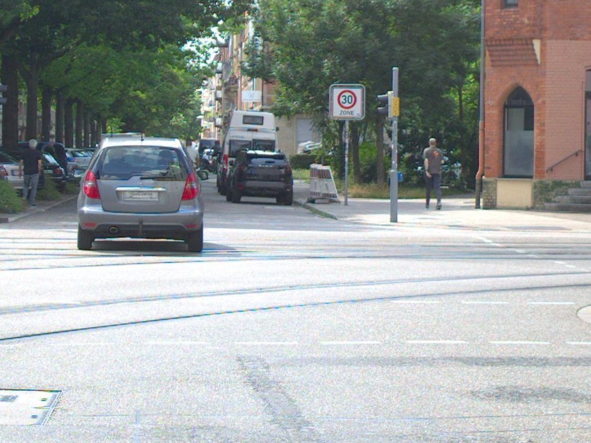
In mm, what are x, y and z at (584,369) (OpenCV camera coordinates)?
(2044, 1042, 14361)

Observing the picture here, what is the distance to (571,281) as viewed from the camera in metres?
22.6

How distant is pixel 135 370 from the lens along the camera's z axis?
13.3 m

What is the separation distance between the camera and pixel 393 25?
7176 centimetres

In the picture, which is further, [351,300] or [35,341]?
[351,300]

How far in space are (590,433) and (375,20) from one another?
63.0 m

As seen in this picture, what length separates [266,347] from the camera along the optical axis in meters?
15.0

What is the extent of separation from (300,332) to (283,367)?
2389 millimetres

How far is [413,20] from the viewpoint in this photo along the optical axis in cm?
7460

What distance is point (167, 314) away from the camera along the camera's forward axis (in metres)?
17.5

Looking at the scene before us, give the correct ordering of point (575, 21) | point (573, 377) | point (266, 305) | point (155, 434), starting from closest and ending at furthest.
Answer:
point (155, 434)
point (573, 377)
point (266, 305)
point (575, 21)

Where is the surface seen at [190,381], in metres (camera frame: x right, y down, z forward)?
(-0.67, 1.01, 12.80)

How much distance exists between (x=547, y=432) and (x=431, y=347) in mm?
4420

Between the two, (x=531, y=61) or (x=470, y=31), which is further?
(x=470, y=31)

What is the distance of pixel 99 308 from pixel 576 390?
19.7 ft

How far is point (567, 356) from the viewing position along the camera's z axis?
1519 cm

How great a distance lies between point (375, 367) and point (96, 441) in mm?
4256

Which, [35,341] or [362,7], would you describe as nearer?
[35,341]

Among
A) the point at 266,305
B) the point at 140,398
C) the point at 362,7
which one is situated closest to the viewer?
the point at 140,398

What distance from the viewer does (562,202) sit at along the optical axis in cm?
4980

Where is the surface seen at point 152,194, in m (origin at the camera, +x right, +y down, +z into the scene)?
(-1.93, -0.36, 27.00)

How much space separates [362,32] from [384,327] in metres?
54.3

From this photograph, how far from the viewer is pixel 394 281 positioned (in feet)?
73.3
